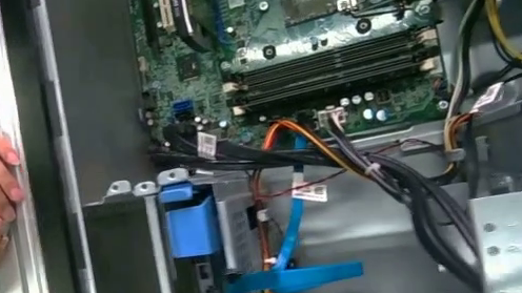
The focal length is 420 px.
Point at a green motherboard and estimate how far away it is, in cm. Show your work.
Location: (263, 25)
Endpoints: (135, 36), (436, 36)
Size in the image = 436 - 135 = 301 px
Real size: about 24.9 cm
Depth = focal length * real size / size in the image = 420 * 24.9 / 301 = 34.7 cm
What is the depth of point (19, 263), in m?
0.466
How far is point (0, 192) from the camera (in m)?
0.439
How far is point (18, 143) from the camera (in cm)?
46.0
